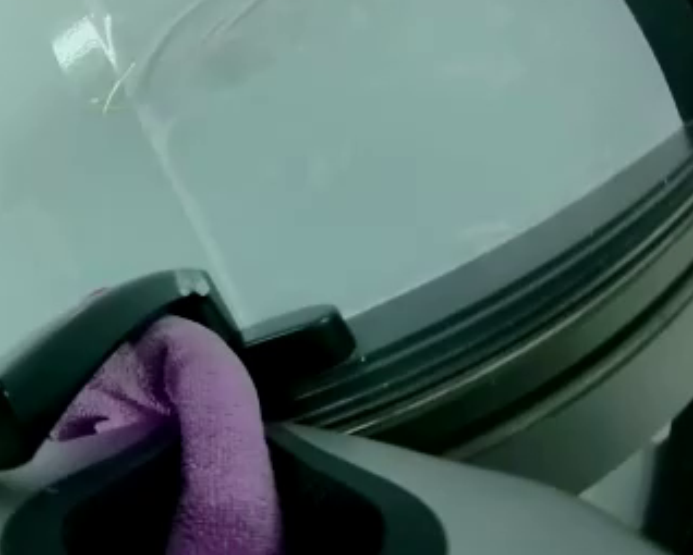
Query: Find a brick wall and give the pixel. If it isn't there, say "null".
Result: null
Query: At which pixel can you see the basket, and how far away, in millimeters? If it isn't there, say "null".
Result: null
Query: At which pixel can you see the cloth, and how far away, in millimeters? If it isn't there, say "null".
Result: <212, 453>, 79 millimetres
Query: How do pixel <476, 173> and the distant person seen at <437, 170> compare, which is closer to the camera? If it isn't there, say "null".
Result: null
